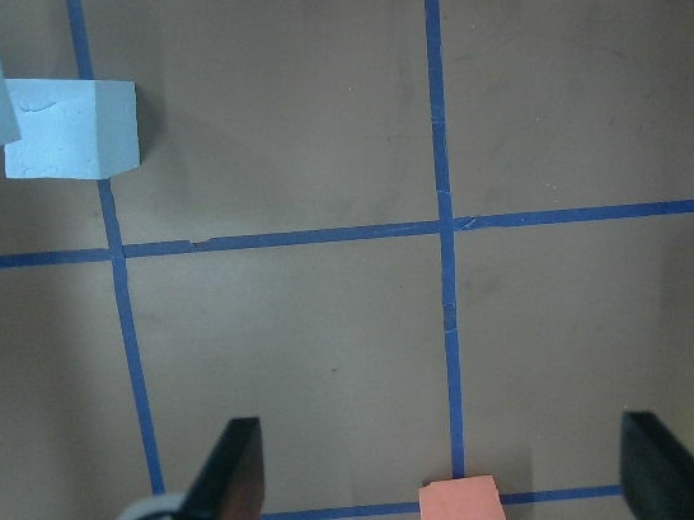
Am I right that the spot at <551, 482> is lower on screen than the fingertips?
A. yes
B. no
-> A
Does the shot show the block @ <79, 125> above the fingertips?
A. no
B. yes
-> B
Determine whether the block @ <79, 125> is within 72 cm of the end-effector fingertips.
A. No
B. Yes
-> B
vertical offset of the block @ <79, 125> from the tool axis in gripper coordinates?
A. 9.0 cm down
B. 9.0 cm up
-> B
